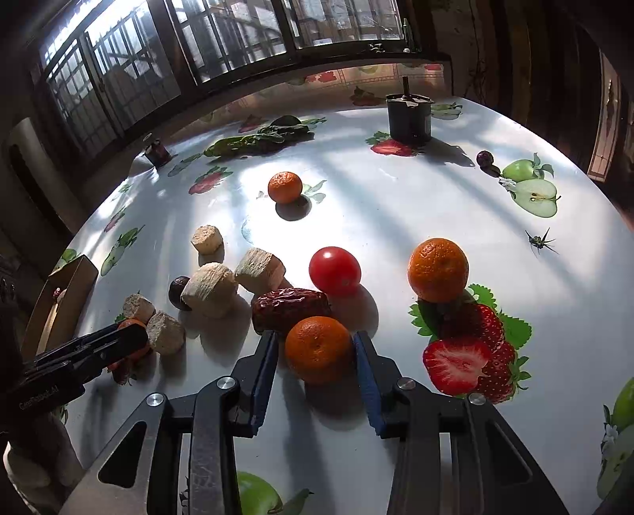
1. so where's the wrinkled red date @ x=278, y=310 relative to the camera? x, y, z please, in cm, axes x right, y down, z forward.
(-1.9, 2.0, 12.9)
